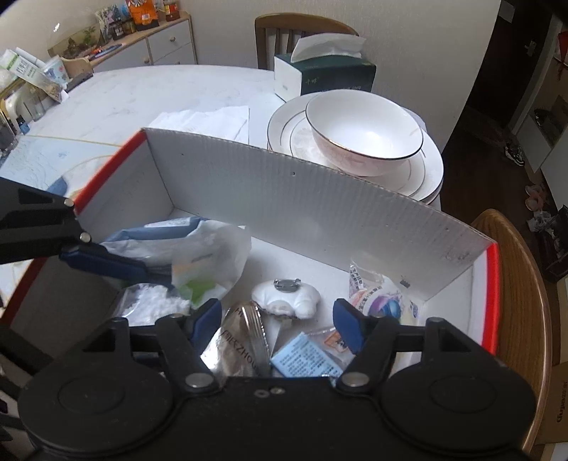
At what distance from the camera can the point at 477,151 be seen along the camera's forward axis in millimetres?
1552

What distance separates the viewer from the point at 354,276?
0.200 m

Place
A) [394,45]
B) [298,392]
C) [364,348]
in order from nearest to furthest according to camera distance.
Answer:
[298,392], [364,348], [394,45]

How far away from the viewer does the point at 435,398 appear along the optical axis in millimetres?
42

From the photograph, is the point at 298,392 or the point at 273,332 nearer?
the point at 298,392

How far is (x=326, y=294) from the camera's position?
22.5 cm

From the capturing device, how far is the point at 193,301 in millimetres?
164

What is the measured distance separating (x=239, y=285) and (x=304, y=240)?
0.226 ft

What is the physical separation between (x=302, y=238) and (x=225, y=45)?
48.88 inches

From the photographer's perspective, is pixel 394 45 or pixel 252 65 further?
pixel 252 65

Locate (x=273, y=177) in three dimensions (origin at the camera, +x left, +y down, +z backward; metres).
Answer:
(0.003, -0.045, -0.178)

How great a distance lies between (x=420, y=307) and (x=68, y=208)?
0.290m

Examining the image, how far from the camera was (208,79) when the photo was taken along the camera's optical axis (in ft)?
1.467

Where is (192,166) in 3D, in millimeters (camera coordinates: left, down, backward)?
(70, -62, -202)

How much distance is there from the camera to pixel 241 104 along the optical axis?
1.270 ft

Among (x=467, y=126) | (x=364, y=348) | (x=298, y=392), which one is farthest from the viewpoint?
(x=467, y=126)

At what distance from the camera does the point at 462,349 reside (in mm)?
63

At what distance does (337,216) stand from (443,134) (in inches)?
46.25

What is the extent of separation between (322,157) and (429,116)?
103.1cm

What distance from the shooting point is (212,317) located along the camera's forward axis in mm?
119

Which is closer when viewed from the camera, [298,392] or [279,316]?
[298,392]

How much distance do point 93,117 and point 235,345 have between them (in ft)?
1.790

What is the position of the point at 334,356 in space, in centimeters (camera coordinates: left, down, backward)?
(-3.8, 7.9, -16.8)
